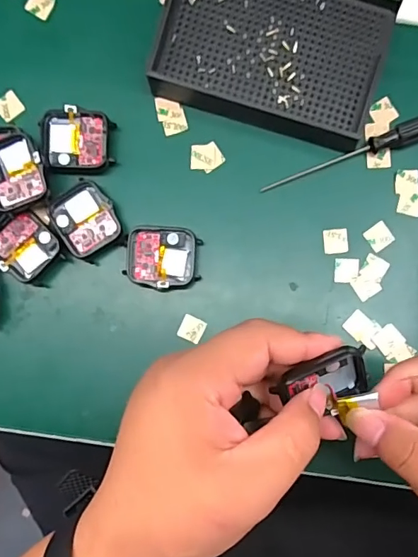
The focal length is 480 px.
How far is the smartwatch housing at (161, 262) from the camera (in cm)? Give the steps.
Opposite edges: (126, 259), (196, 259)
True size: about 4.5 cm
Size in pixels = 196 - 126 = 70 px
Distance from the camera = focal length * true size / size in pixels = 480 * 4.5 / 70 = 30.9 cm
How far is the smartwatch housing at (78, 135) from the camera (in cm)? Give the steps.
Opposite edges: (41, 126), (115, 126)
True size: about 4.7 cm
Size in pixels = 115 - 41 = 74 px
Distance from the camera = focal length * true size / size in pixels = 480 * 4.7 / 74 = 30.5 cm
